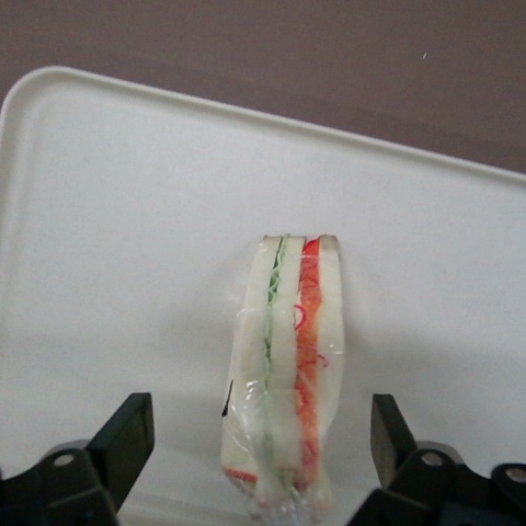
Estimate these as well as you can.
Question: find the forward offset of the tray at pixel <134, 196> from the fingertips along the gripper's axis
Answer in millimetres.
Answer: 110 mm

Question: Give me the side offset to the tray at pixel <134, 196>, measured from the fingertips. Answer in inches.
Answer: Left by 3.4 in

